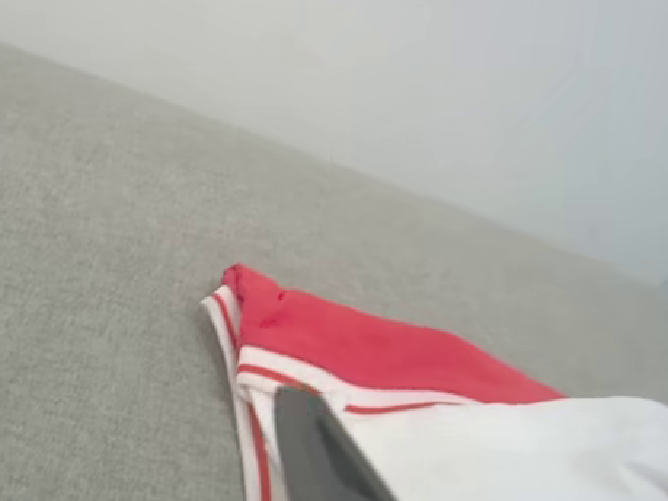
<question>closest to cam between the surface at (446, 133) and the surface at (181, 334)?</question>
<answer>The surface at (181, 334) is closest.</answer>
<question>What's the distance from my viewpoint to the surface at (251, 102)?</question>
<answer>26.0 inches or so.</answer>
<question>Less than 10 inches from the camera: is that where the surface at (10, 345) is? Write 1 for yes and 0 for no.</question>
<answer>1</answer>
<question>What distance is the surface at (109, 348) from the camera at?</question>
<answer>Depth: 9.0 inches.</answer>
